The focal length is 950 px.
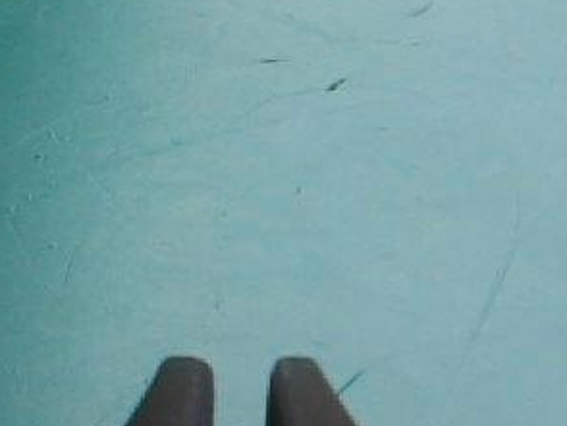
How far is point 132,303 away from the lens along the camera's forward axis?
0.226 meters

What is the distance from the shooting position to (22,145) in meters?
0.238

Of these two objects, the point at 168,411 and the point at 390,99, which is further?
the point at 390,99

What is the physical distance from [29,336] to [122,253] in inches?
1.15

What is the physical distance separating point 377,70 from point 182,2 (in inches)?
2.19

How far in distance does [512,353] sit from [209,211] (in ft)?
0.260

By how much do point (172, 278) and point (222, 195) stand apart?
0.081 ft

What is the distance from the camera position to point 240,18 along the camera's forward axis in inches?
10.04

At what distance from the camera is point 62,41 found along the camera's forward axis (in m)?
0.249

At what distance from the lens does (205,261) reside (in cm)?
23.1

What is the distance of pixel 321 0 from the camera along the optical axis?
25.9 centimetres

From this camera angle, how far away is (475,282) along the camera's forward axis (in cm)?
23.4

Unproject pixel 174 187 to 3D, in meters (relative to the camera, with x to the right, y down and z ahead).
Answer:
(-0.027, -0.006, 0.237)

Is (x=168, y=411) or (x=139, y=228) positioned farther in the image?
(x=139, y=228)

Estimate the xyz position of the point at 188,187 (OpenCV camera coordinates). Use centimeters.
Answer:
(-2.4, -0.6, 23.7)

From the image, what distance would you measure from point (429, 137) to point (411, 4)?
0.040 meters

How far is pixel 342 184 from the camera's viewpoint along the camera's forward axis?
24.1cm

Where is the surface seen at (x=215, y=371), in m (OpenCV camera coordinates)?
(-0.016, 0.037, 0.222)

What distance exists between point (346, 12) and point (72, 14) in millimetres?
74

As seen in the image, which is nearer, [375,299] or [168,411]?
[168,411]

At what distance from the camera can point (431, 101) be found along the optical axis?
0.250m
